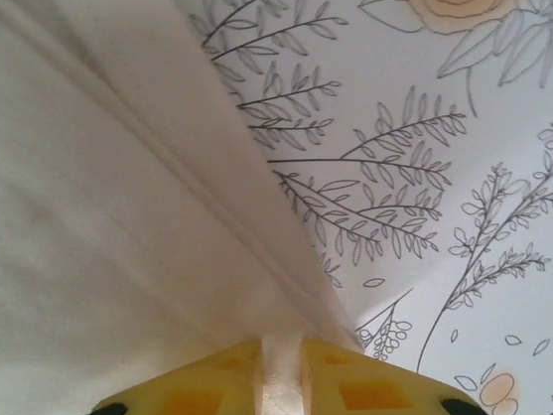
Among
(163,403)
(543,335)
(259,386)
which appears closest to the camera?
(163,403)

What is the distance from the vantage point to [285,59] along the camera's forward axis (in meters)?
0.082

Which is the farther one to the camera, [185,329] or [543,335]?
[543,335]

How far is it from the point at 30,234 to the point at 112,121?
2.9 cm

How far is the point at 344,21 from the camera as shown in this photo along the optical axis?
8.3cm

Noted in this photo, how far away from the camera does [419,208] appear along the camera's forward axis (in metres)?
0.099

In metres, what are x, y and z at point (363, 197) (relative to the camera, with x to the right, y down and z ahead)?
(0.021, -0.002, 0.094)

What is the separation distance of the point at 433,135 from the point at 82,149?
7.9 cm

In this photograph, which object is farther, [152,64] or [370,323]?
[370,323]

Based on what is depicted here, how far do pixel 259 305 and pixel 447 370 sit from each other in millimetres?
64

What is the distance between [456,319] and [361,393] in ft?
0.176

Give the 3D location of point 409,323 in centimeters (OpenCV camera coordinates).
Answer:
(3.7, 3.2, 10.7)

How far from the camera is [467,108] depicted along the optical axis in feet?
0.310

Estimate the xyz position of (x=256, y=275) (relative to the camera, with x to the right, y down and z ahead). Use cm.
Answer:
(-0.5, 1.6, 9.3)

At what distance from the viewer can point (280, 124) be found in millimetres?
85

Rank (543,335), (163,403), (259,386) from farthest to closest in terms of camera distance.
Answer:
(543,335)
(259,386)
(163,403)

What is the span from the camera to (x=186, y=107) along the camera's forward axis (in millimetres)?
80

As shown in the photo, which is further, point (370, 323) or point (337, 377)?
point (370, 323)

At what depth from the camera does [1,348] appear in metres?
0.084

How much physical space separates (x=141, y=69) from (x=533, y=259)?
0.379 feet

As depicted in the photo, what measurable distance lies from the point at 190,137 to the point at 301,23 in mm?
33

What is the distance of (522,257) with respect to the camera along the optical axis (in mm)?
110

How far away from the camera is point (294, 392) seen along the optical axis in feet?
0.342
